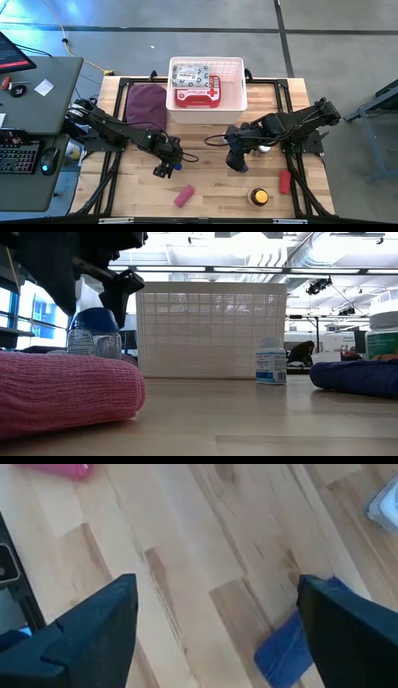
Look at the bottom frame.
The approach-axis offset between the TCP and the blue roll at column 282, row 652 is 15.4 cm.
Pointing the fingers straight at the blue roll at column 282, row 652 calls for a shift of 7.0 cm to the right and 15.0 cm down.
